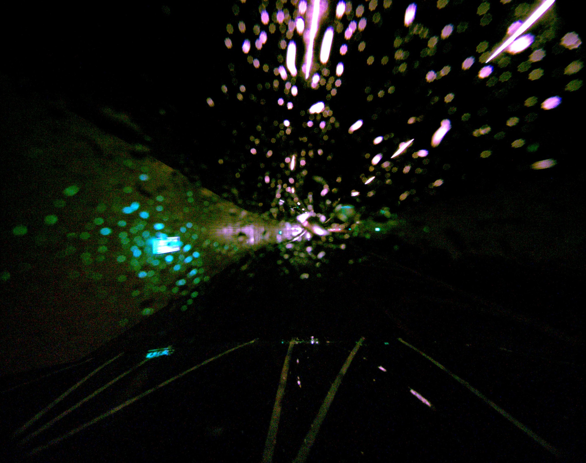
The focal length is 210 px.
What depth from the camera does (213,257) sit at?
7310 mm

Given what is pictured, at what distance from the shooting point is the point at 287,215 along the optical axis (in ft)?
114

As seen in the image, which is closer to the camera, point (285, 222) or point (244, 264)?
point (244, 264)

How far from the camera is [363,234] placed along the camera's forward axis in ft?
121

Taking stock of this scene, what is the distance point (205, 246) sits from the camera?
6.61 metres

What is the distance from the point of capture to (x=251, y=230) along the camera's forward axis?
15.0 meters

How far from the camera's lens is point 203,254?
6444mm

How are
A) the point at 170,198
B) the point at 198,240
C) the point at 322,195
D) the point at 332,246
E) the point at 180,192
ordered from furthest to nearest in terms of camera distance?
the point at 322,195, the point at 332,246, the point at 198,240, the point at 180,192, the point at 170,198

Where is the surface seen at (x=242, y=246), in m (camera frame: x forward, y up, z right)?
(12.38, -0.77, -3.11)

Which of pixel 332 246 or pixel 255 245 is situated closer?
pixel 255 245

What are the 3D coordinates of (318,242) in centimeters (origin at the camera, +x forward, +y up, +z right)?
(2141, -94, 257)

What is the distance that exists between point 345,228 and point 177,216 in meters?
60.1

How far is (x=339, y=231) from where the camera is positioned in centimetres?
7073

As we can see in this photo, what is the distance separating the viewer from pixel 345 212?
48.0m

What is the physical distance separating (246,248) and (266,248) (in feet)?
22.4

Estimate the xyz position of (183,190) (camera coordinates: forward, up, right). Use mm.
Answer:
(5230, 1112, -2819)

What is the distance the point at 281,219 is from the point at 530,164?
963 inches

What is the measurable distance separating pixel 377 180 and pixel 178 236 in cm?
1410

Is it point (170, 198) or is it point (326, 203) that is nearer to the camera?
point (170, 198)

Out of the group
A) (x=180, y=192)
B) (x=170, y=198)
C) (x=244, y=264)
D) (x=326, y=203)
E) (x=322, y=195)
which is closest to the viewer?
(x=170, y=198)

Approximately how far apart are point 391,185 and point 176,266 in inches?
662

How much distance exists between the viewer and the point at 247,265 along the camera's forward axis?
10213mm

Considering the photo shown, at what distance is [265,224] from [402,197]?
13.3 m
